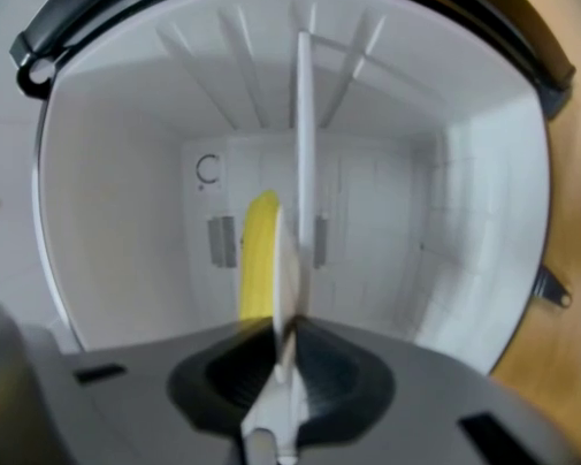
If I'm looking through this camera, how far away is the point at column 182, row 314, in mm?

230 mm

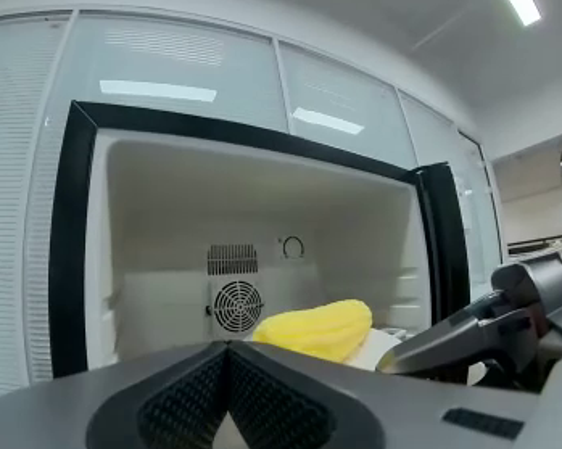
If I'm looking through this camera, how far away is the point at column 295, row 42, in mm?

1276 mm

